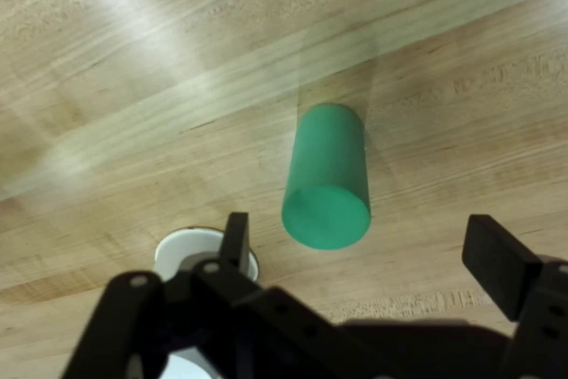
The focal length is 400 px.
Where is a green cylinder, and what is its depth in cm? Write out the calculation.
Position in the image: (326, 205)
Endpoints: (288, 177), (366, 177)
Apparent span = 366 − 288 = 78 px
Real span ≈ 3.4 cm
Depth = focal length × real span ÷ apparent span = 400 × 3.4 ÷ 78 = 17.4 cm
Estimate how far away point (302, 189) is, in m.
0.160
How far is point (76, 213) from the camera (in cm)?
30.3
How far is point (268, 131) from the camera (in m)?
0.241
